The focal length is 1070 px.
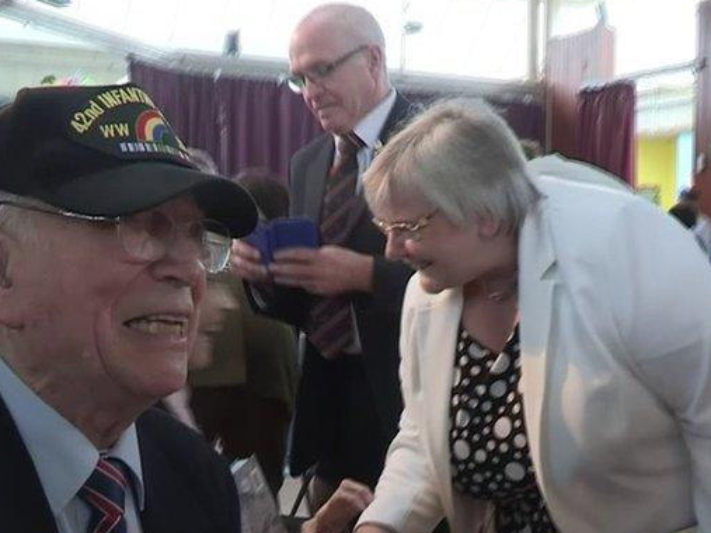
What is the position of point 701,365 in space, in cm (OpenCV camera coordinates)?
(59, 17, 178)

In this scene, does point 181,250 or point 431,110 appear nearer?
point 181,250

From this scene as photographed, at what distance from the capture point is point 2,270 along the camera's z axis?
4.10ft

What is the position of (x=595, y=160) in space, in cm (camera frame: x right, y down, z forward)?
(246, -109, 1087)

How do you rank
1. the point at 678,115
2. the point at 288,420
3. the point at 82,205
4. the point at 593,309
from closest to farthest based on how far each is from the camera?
the point at 82,205 < the point at 593,309 < the point at 288,420 < the point at 678,115

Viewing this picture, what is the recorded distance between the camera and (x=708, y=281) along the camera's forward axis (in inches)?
73.3

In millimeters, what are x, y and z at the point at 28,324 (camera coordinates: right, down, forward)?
(-372, 67, 1242)

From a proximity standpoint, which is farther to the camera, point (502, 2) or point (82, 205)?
point (502, 2)

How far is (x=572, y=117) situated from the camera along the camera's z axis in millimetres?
10934

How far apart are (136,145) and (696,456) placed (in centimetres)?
111

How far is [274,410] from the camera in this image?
354 centimetres

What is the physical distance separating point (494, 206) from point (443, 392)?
1.22ft

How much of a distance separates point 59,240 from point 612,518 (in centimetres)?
110

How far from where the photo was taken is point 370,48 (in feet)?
9.00

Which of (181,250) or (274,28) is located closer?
(181,250)

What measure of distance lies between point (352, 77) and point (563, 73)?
28.6ft

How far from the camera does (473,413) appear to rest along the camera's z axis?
2015mm

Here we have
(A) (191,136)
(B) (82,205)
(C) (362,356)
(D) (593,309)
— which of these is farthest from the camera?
(A) (191,136)

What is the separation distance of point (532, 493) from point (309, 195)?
1.14 m

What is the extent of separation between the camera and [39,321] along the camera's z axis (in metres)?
1.24

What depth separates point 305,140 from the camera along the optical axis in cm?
1005

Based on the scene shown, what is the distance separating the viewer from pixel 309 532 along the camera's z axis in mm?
1922

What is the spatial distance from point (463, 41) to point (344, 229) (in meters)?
8.78
